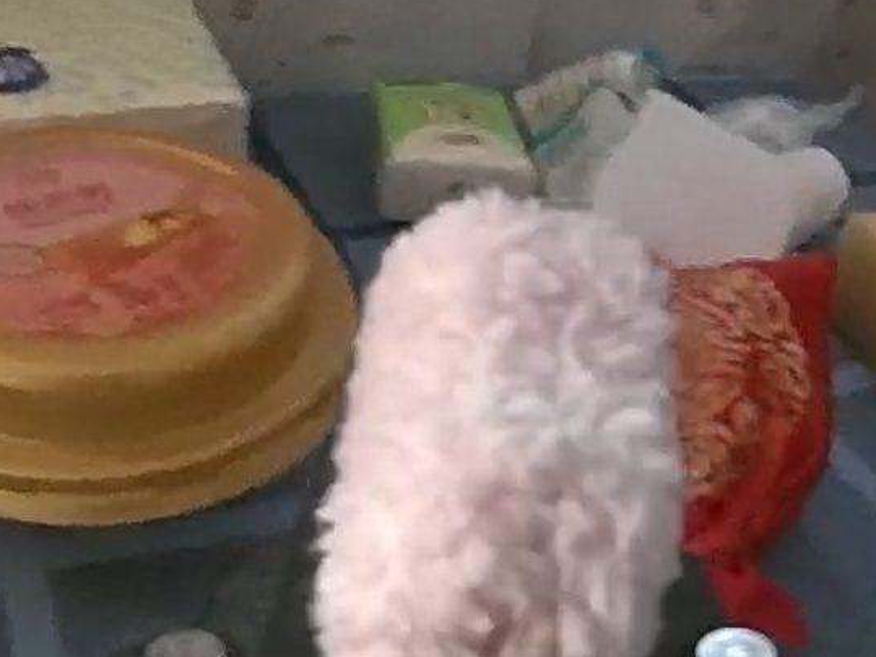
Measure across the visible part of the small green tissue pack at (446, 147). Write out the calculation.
True size ≈ 4.9 cm
Edges: (378, 152), (524, 142)
Size in pixels = sqrt((524 - 378)^2 + (152 - 142)^2) = 146 px
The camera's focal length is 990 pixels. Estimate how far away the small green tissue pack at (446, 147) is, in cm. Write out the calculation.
Depth = focal length * true size / size in pixels = 990 * 4.9 / 146 = 33.2 cm
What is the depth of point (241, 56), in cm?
38.3
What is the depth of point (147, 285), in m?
0.185
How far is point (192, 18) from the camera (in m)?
0.302
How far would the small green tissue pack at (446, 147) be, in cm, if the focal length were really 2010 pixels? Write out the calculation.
Depth = focal length * true size / size in pixels = 2010 * 4.9 / 146 = 67.5 cm
